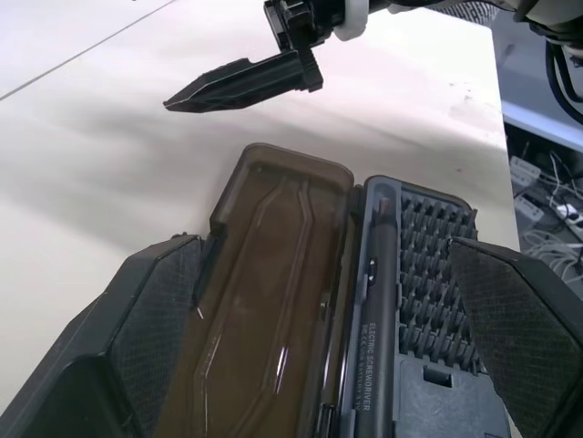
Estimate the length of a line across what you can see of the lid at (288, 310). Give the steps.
Physical size: about 7.3 cm
Endpoints: (205, 289), (341, 324)
Size in the image = sqrt((341 - 205)^2 + (324 - 289)^2) = 140 px
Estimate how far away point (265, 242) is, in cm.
21.7
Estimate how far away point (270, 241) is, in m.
0.22
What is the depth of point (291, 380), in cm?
17.0
